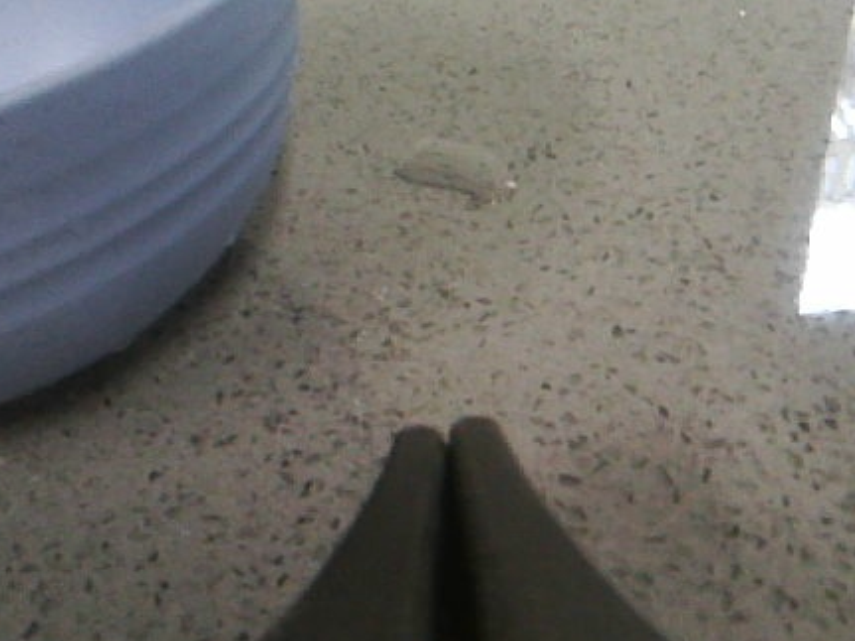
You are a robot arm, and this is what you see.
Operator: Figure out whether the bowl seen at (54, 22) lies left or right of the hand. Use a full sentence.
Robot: To reach the bowl seen at (54, 22), the hand has to go left.
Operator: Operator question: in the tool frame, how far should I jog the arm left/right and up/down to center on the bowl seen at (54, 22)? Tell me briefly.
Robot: Shift 8.8 centimeters to the left and 3.8 centimeters up.
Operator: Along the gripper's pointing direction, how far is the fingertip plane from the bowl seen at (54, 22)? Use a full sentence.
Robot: Depth-wise, along the approach, the bowl seen at (54, 22) lies in front of the fingers by 12.5 centimeters.
